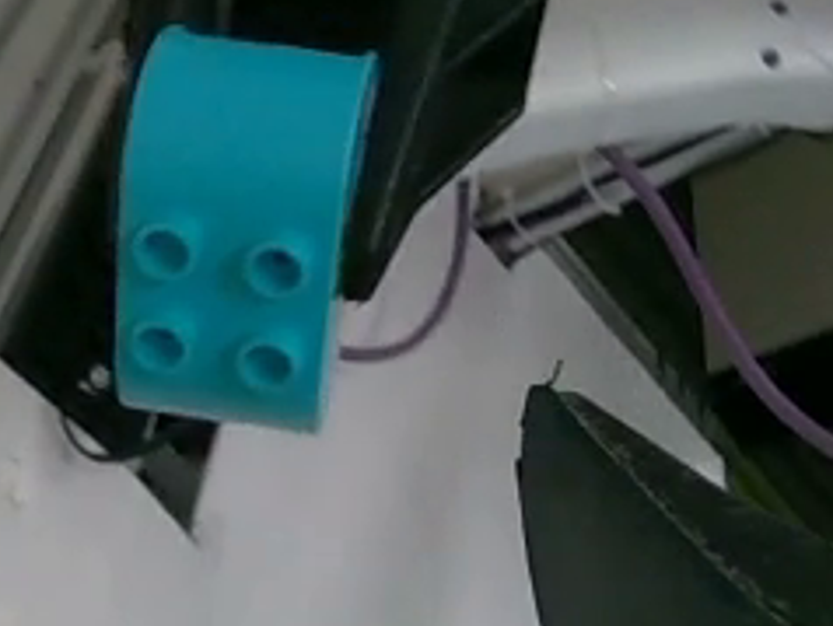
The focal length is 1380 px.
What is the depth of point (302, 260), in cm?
19.2
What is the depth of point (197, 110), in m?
0.19
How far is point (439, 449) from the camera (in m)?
0.75
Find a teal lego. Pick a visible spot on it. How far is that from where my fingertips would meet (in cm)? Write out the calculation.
Where the fingertips would meet: at (189, 411), depth ≈ 14.9 cm
Teal lego: at (239, 159), depth ≈ 19.2 cm
Ahead = object depth − fingertip depth = 19.2 − 14.9 = 4.3 cm
Right of the fingertips ≈ 0.5 cm
Down from the fingertips ≈ -3.0 cm
Straight-line distance = √(ahead² + right² + down²) = √(4.3² + 0.5² + (-3.0)²) = 5.3 cm
